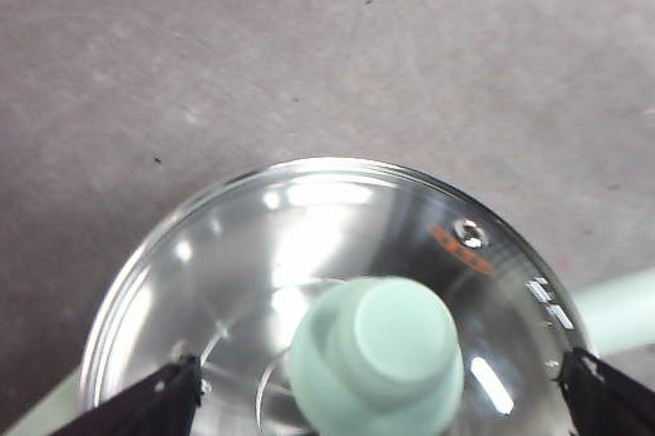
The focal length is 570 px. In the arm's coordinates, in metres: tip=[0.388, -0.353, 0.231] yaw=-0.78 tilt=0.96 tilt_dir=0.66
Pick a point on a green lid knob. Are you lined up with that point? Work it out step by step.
Green lid knob: at (377, 363)
Where the gripper would land if lowered straight down: (375, 391)
Offset right in the picture ≈ 0.000 m
Offset up in the picture ≈ 0.006 m
Picture right, in the arm's axes = (cos(yaw), sin(yaw)) = (cos(-0.78), sin(-0.78)) = (0.711, -0.703)
Picture up, in the arm's axes = (-sin(yaw), cos(yaw)) = (0.703, 0.711)
Move = offset right × picture right + offset up × picture up = 0.000 × (0.711, -0.703) + 0.006 × (0.703, 0.711) = (0.004, 0.004) m
Goal = tip + move = (0.388, -0.353) + (0.004, 0.004) = (0.392, -0.349) m
Distance to move = √(0.004² + 0.004²) = 0.006 m
Lined up (within 0.02 m)? 0.006 < 0.02, so yes
